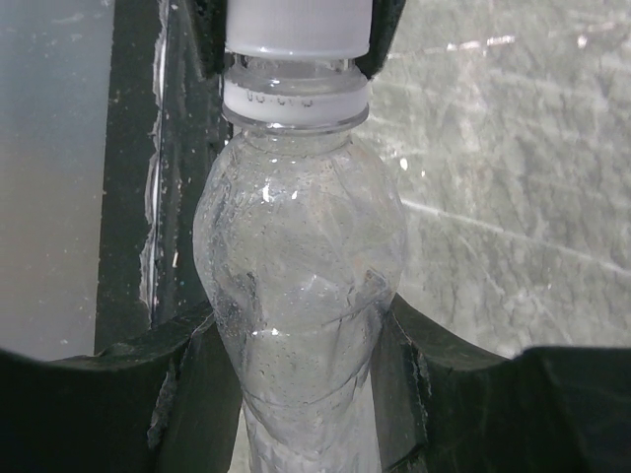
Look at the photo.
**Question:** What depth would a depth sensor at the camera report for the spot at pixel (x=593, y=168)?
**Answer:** 24.7 centimeters

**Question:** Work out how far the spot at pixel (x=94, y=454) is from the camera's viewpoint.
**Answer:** 5.2 centimeters

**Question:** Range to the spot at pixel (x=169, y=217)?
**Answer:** 31.3 centimeters

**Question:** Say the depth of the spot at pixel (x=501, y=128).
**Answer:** 26.4 centimeters

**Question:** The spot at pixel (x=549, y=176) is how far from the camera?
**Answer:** 25.3 centimeters

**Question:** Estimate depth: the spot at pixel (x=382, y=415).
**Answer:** 10.1 centimeters

